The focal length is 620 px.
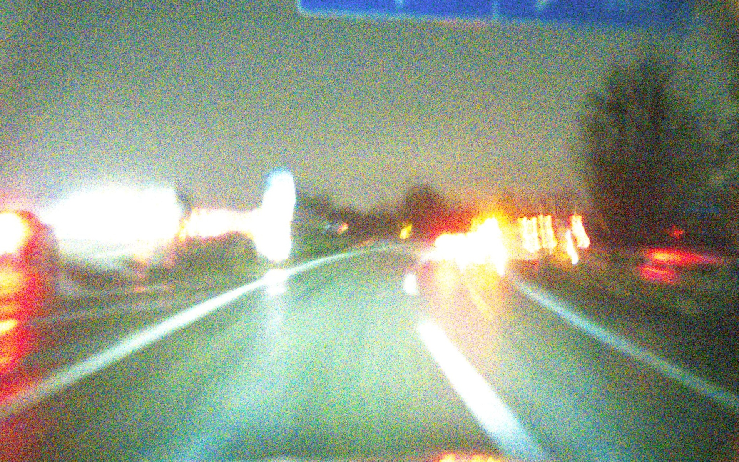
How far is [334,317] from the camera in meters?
11.0

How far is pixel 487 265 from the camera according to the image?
80.0ft

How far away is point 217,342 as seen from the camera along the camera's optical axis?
8.27 metres

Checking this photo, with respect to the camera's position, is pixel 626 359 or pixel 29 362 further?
pixel 626 359

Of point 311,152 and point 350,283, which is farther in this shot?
point 311,152

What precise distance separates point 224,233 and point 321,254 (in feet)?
12.9

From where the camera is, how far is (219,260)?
24.8 m

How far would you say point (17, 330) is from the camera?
868 cm

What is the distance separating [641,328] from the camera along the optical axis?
10.7 meters

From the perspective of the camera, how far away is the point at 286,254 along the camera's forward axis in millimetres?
25311

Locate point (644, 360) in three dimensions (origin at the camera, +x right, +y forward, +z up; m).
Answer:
(3.49, 8.05, -1.64)

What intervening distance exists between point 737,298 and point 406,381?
9156 mm

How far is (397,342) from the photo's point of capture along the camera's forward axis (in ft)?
28.6

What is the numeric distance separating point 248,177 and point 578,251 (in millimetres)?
15137

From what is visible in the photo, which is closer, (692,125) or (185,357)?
(185,357)

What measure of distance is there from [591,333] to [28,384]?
8.06 metres

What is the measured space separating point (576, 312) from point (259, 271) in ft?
36.1

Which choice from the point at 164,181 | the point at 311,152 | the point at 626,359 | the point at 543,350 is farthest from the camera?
the point at 164,181

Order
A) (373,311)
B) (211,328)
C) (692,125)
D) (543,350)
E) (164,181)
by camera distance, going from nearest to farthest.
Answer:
1. (543,350)
2. (211,328)
3. (373,311)
4. (692,125)
5. (164,181)

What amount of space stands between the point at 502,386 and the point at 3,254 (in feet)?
50.3

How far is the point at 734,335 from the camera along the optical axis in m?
10.5

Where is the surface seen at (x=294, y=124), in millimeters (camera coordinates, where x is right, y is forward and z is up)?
(-3625, 27874, 4395)

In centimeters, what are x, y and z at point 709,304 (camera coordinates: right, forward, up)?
(680, 1265, -150)
